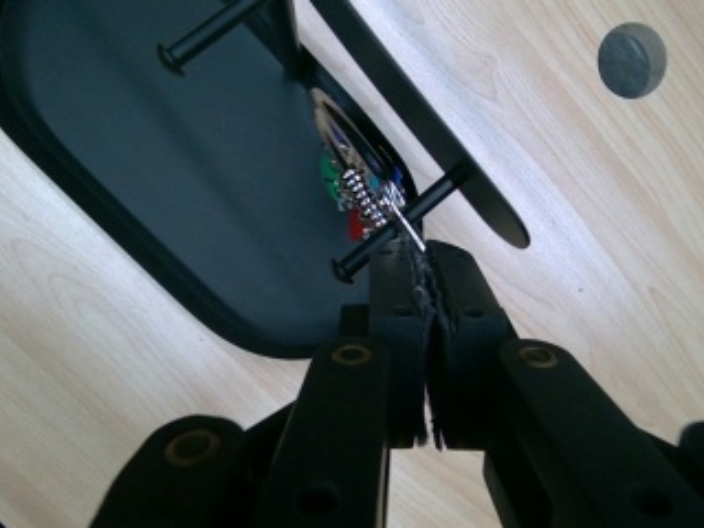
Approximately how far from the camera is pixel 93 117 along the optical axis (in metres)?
0.299

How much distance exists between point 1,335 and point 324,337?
0.203 meters

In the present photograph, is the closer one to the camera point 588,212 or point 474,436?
point 474,436

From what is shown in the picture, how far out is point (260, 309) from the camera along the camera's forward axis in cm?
31.5

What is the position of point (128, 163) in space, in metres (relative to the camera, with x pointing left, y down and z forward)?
(0.138, -0.062, 0.303)

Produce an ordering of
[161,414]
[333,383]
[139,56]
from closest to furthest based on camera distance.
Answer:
[333,383] → [139,56] → [161,414]

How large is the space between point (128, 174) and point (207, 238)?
0.202ft

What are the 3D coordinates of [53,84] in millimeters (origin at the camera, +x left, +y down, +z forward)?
(180, -108, 297)

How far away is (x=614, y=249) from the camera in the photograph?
325mm

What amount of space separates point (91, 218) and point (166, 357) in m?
0.099

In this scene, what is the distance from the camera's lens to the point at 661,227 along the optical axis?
32.5 cm

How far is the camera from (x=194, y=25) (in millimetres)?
296

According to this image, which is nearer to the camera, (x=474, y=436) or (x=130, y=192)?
(x=474, y=436)

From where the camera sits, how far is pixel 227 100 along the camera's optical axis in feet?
0.986

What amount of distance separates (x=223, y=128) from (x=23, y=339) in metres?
0.185

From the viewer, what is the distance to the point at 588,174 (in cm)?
31.9

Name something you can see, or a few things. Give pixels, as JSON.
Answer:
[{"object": "peg", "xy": [397, 221]}]

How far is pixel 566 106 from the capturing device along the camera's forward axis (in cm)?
31.4
